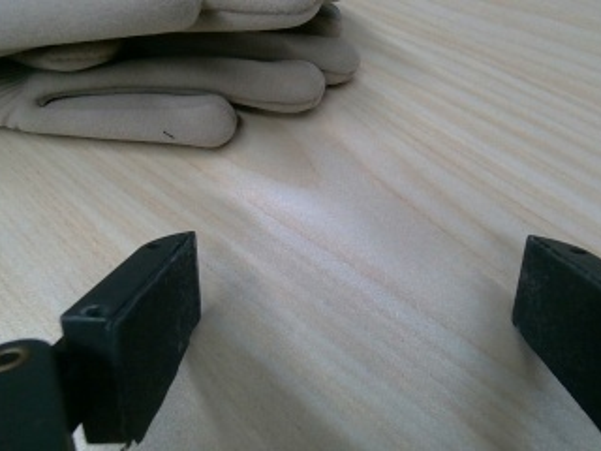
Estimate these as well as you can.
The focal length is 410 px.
* **measured depth of the spot at pixel (462, 36):** 15.4 centimeters
* **measured depth of the spot at pixel (588, 245):** 11.2 centimeters
* **measured depth of the spot at pixel (585, 262):** 7.1 centimeters
* **measured depth of the spot at pixel (200, 378):** 9.9 centimeters
* **measured depth of the spot at pixel (196, 113):** 12.6 centimeters
* **measured depth of the spot at pixel (136, 307):** 6.3 centimeters
* **range the spot at pixel (585, 262) to the spot at pixel (462, 36):** 11.6 centimeters
